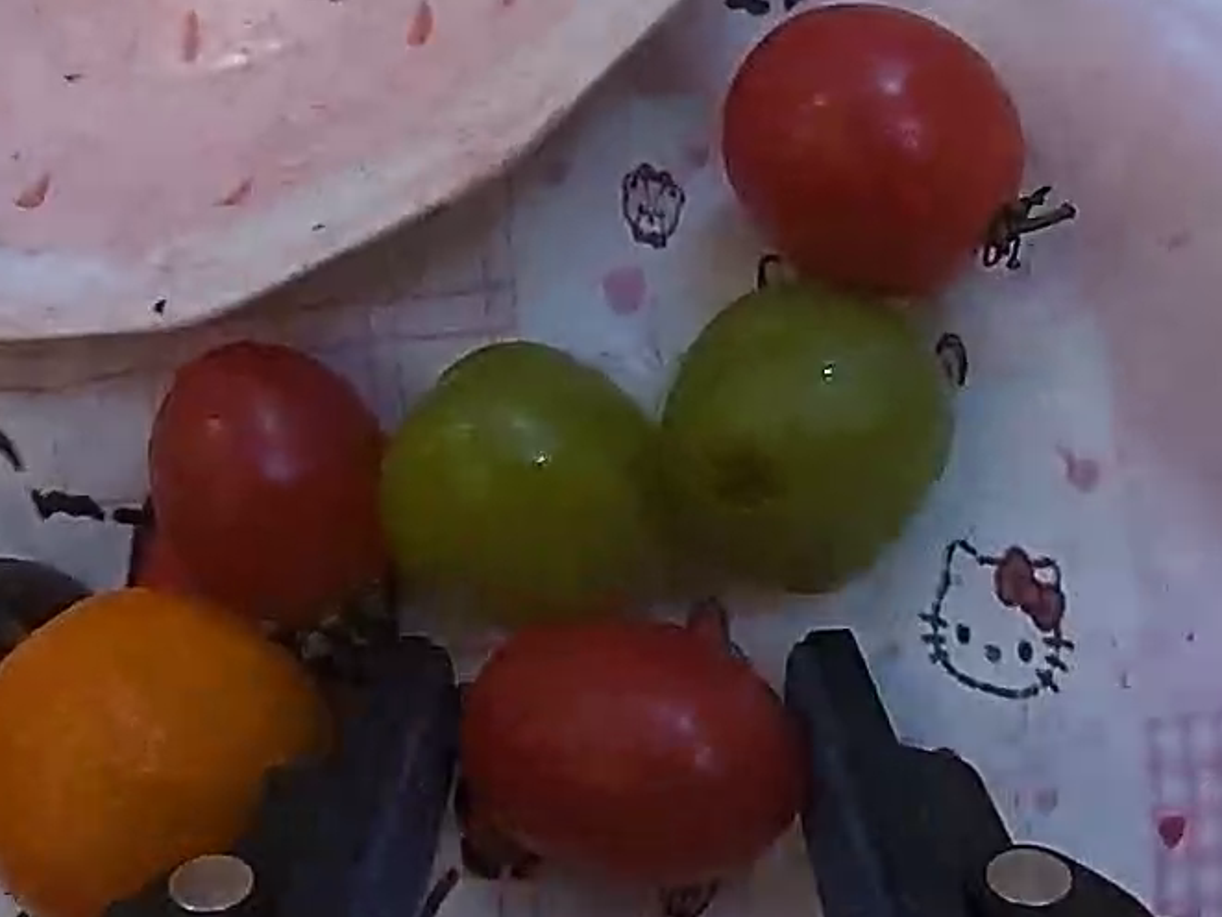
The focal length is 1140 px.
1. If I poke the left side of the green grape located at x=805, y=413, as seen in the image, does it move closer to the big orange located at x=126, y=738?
No
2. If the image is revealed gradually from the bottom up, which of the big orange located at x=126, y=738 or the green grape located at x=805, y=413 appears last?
The green grape
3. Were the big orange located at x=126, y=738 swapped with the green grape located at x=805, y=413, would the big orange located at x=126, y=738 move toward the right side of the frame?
Yes
